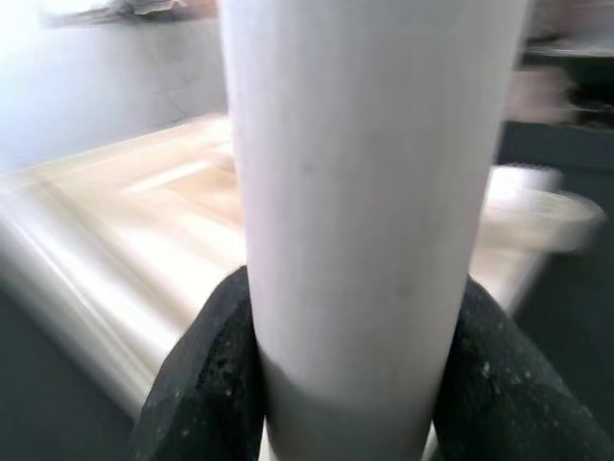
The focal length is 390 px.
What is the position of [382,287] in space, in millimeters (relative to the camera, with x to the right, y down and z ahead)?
(10, 8, 53)

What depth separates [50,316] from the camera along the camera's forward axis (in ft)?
0.770

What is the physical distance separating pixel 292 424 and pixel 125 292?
7.29 inches

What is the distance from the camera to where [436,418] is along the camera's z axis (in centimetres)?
7.1

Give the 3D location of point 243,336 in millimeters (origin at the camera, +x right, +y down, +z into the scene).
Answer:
(-11, 19, 66)

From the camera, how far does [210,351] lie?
63 millimetres

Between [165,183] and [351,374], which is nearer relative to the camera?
[351,374]

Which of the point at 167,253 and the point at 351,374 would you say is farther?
the point at 167,253

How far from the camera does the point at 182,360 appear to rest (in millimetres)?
62

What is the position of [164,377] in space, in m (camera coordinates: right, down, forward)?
(-0.022, 0.024, 0.061)

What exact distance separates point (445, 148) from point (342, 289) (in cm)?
2.3

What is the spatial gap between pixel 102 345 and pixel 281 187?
19.8 cm

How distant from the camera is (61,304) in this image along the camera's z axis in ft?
0.757

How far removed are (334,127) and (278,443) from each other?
6.1 cm

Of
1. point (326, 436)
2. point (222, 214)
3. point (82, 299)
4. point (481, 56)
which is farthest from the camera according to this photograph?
point (222, 214)

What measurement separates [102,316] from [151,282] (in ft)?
0.108

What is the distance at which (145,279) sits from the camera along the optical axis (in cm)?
23.9

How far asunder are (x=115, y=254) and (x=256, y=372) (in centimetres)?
22.4

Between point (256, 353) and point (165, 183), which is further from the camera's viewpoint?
point (165, 183)

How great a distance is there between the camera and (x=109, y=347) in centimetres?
20.2

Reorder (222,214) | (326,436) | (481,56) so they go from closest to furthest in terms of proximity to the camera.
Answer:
(481,56) < (326,436) < (222,214)

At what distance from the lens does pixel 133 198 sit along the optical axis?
0.334 meters

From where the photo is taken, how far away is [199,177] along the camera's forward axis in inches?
14.40
